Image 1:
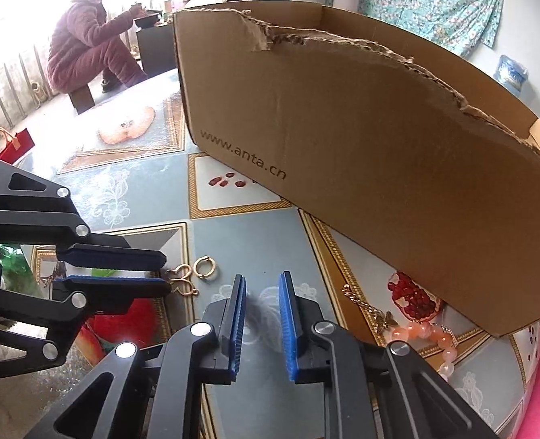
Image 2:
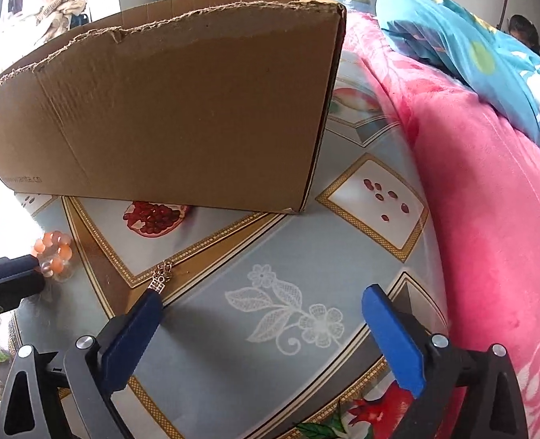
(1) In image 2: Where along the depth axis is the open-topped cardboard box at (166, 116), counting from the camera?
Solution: 9.5 cm.
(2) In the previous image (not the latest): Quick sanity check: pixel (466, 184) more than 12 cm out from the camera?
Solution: No.
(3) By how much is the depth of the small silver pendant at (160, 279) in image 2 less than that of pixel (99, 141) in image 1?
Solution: 8.2 cm.
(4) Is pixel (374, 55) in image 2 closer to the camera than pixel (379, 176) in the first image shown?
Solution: No.
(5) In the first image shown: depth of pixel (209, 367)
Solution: 6.5 cm.
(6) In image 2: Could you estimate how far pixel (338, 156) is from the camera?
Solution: 17.7 cm.
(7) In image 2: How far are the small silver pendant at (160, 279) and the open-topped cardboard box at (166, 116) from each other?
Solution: 8.2 cm.
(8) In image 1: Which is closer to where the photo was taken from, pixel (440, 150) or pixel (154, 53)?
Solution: Pixel (440, 150).
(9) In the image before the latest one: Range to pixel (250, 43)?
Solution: 9.7 cm.
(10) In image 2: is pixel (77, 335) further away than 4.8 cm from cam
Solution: Yes.
